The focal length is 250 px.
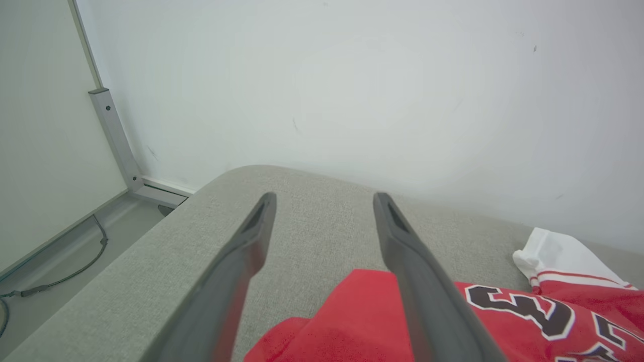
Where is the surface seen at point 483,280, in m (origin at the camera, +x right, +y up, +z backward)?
(0.171, -0.112, -0.253)

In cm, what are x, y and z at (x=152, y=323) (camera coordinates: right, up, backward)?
(-14.4, -12.7, -20.3)

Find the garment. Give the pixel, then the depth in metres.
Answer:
[361,317], 0.176 metres

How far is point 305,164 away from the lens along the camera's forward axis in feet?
1.928

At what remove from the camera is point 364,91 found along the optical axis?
470mm

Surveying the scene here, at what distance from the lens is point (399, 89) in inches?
17.78

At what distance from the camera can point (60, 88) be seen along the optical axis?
510 millimetres

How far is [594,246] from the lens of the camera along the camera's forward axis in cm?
33.6

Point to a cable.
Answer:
(39, 288)

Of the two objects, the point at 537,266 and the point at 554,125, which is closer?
the point at 537,266

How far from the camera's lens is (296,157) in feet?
1.917

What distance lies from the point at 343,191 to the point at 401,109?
0.209 meters

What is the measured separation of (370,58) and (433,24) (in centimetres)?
11.1

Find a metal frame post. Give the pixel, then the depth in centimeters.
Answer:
(112, 135), 63.9 centimeters

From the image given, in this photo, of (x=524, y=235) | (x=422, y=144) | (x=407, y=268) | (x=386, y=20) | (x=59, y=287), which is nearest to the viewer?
(x=407, y=268)

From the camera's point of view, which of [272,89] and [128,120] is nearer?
[272,89]

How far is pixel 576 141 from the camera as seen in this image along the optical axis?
41.1 centimetres

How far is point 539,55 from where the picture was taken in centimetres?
37.0

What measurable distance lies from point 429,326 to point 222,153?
655 mm

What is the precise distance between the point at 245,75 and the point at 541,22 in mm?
521
